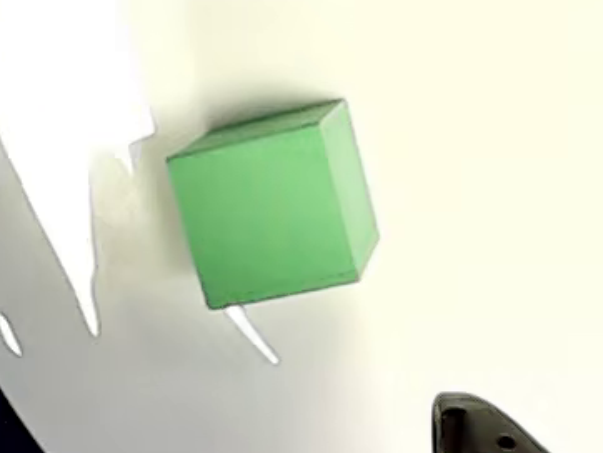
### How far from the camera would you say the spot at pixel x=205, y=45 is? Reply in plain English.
Seen from the camera, the spot at pixel x=205, y=45 lies at a depth of 12.4 centimeters.

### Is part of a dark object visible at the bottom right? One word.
Yes

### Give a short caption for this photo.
A green cube sits on a pale surface with bright glare on the left.

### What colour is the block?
Green

